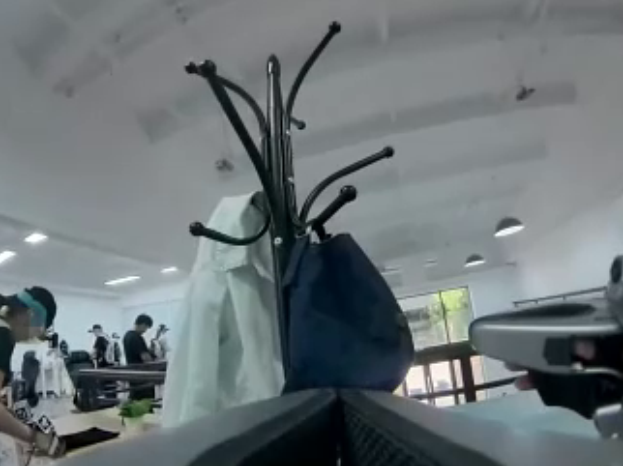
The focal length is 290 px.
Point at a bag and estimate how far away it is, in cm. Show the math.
Position in the image: (349, 329)
Opposite edges: (289, 314), (401, 312)
Size in pixels = √((401 - 289)² + (314 - 312)²) = 112 px
Physical size ≈ 12.9 cm
Distance = focal length × physical size / size in pixels = 290 × 12.9 / 112 = 33.4 cm
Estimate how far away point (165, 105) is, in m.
2.598
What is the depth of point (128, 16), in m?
1.595
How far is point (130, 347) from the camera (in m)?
3.206
